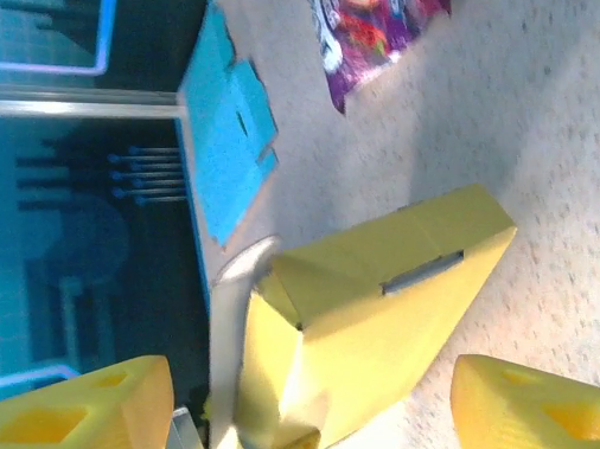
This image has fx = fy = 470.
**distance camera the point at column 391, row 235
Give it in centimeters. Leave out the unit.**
21.3

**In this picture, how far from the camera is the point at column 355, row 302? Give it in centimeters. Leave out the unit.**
19.0

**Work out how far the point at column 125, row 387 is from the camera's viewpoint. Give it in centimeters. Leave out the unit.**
7.8

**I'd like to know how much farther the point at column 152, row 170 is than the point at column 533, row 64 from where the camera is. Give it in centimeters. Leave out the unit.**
69.6

